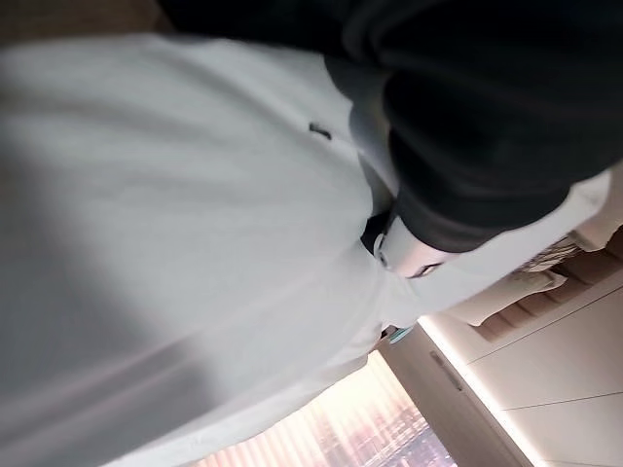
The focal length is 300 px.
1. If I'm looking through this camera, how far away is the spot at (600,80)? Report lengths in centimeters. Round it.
9 centimeters
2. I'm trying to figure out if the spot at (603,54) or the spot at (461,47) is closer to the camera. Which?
the spot at (603,54)
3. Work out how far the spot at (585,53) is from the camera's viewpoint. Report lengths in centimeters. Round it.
7 centimeters
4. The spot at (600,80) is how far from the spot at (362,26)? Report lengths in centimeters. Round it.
7 centimeters
